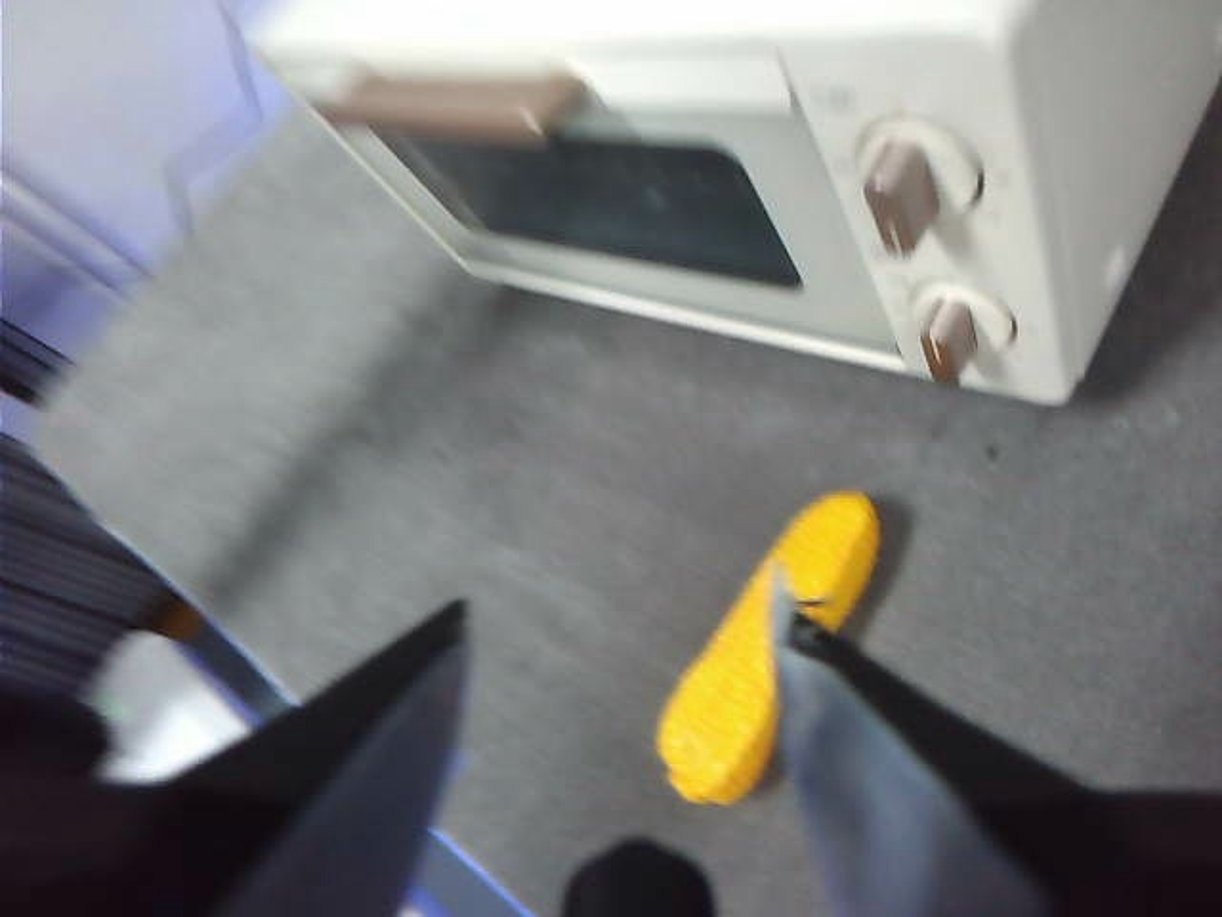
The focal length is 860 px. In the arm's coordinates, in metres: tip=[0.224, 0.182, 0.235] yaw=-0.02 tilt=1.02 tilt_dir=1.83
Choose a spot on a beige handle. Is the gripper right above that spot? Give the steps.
Beige handle: at (455, 109)
Going straight down, the gripper lands at: (880, 857)
Offset right in the image ≈ -0.079 m
Offset up in the image ≈ 0.217 m
Image right, in the arm's axes = (cos(yaw), sin(yaw)) = (cos(-0.02), sin(-0.02)) = (1.000, -0.020)
Image up, in the arm's axes = (-sin(yaw), cos(yaw)) = (0.020, 1.000)
Move = offset right × image right + offset up × image up = -0.079 × (1.000, -0.020) + 0.217 × (0.020, 1.000) = (-0.075, 0.219) m
Goal = tip + move = (0.224, 0.182) + (-0.075, 0.219) = (0.149, 0.401) m
Distance to move = √((-0.075)² + 0.219²) = 0.231 m
Lined up (within 0.02 m)? 0.231 ≥ 0.02, so no
